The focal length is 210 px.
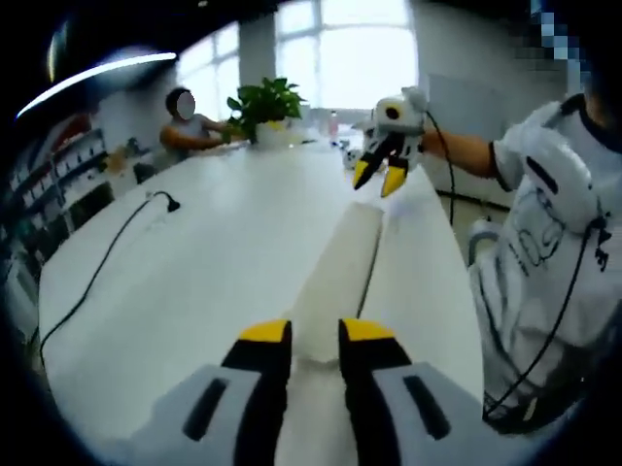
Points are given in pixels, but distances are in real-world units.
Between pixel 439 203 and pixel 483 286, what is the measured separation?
0.23 meters

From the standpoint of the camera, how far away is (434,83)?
1378mm

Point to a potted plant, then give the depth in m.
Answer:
[262,102], 0.797 m

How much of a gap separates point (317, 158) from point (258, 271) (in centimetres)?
53.3

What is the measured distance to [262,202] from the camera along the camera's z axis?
1.337 feet

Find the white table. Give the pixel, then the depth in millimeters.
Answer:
(214, 252), 277 millimeters

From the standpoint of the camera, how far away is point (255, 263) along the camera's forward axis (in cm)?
25.7

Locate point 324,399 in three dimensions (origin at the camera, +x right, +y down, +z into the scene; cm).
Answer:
(0.7, 13.4, 12.0)

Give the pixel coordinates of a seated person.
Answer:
(190, 131)

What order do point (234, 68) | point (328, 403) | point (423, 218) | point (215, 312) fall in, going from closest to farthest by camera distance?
point (328, 403) < point (215, 312) < point (423, 218) < point (234, 68)

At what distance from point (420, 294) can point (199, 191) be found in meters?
0.56

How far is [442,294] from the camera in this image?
0.20 metres

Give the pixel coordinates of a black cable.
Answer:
[95,276]

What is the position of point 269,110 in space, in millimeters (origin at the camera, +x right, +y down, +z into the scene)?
(-219, -574, 827)

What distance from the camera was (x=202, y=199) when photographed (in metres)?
0.44

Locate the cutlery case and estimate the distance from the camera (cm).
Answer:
[342,262], 22.8 cm

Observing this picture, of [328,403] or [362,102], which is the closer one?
[328,403]

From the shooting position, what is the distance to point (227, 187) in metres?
0.49

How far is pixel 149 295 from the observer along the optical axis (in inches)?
7.85

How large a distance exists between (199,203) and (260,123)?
57.7cm

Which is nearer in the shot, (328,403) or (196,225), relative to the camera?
(328,403)

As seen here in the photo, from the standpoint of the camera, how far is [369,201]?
1.290 feet
